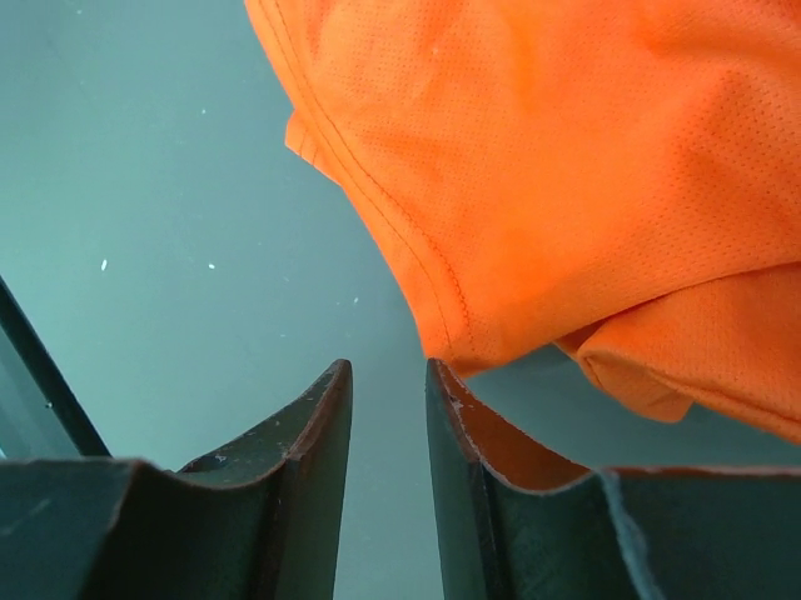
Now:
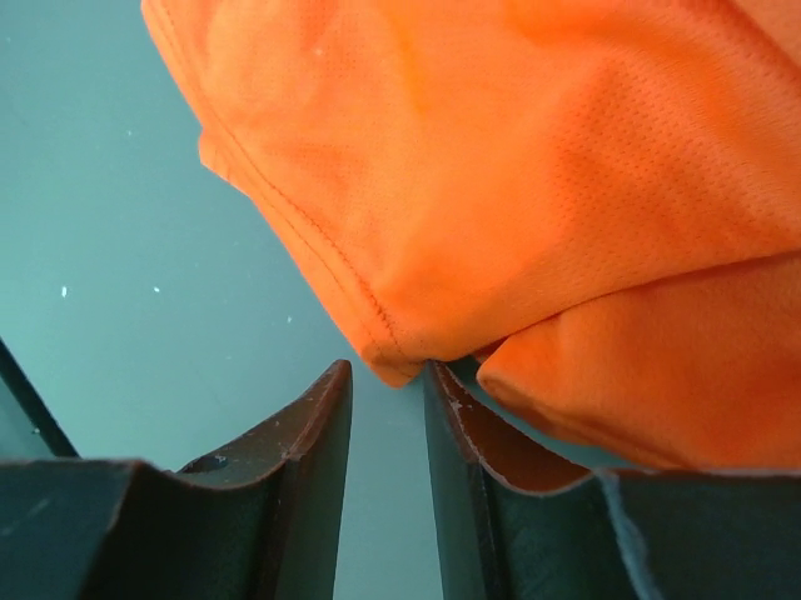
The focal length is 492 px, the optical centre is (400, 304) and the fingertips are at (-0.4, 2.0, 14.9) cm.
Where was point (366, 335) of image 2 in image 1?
[440, 319]
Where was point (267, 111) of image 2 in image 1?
[373, 103]
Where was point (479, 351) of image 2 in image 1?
[575, 333]
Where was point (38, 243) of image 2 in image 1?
[82, 216]
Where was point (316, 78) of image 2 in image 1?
[428, 75]
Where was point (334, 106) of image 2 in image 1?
[443, 103]
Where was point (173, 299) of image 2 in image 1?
[227, 277]
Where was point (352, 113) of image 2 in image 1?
[460, 110]
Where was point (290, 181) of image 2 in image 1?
[386, 171]
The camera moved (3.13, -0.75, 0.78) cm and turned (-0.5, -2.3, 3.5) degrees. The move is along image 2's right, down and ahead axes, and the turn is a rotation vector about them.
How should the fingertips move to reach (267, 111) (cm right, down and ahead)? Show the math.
In image 1: (373, 103)
Lens distortion: small
Corrected for the turn = (373, 103) rotated by (0.5, 2.3, -3.5) degrees = (380, 100)
Parallax in x = 380 − 267 = 113 px
Pixels from centre = 380 − 400 = -20 px
Depth = (focal length × move right − pixels from centre × move ahead) ÷ parallax = (492 × 3.13 − (-20) × 0.78) ÷ 113 = (1539.96 − (-15.6)) ÷ 113 = 1555.56 ÷ 113 = 13.8 cm
Right of the camera = (x − centre x) × depth ÷ focal length = (267 − 400) × 13.8 ÷ 492 = -3.7 cm
Down from the camera = (y − centre y) × depth ÷ focal length = (111 − 304) × 13.8 ÷ 492 = -5.4 cm
Offset = (right, down, depth) − fingertips = (-3.7, -5.4, 13.8) − (-0.4, 2.0, 14.9) = (-3.3, -7.4, -1.1) cm
Between the fingers? no
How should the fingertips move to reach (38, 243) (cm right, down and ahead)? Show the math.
In image 1: (82, 216)
Lens distortion: small
Corrected for the turn = (82, 216) rotated by (0.5, 2.3, -3.5) degrees = (104, 232)
Parallax in x = 104 − 38 = 66 px
Pixels from centre = 104 − 400 = -296 px
Depth = (focal length × move right − pixels from centre × move ahead) ÷ parallax = (492 × 3.13 − (-296) × 0.78) ÷ 66 = (1539.96 − (-230.88)) ÷ 66 = 1770.84 ÷ 66 = 26.8 cm
Right of the camera ≈ -20.0 cm
Down from the camera ≈ -3.4 cm
Offset = (right, down, depth) − fingertips = (-20.0, -3.4, 26.8) − (-0.4, 2.0, 14.9) = (-19.6, -5.4, 11.9) cm
Between the fingers? no
